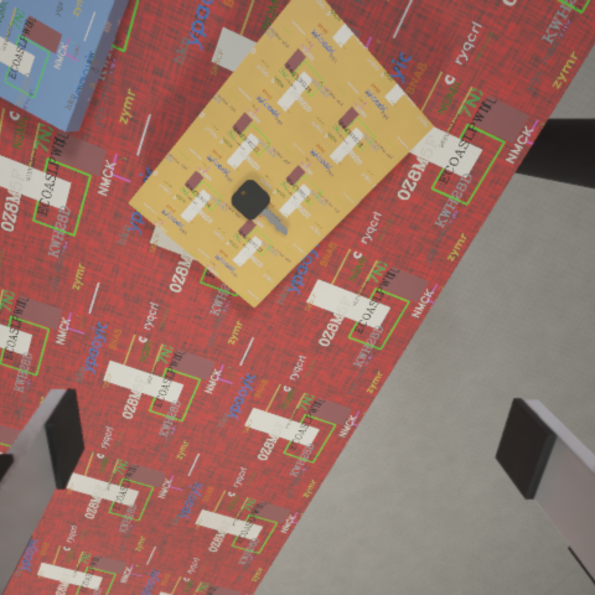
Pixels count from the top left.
| lateral gap from the gripper to the key (metres; count left as positive) | 0.005 |
| the key vert. offset from the gripper's centerline, wrist cam (metres; count down as positive) | -0.005 |
| the book up/down offset (gripper frame) (metres; count down as positive) | -0.053 |
| fingertip-to-pixel (87, 340) lateral offset (metres; positive means left) | 0.174 |
| gripper move toward pixel (184, 112) (metres; count left and down and forward as positive) | [0.064, -0.075, 0.309] |
| gripper advance to level with the book (metres) | 0.276 |
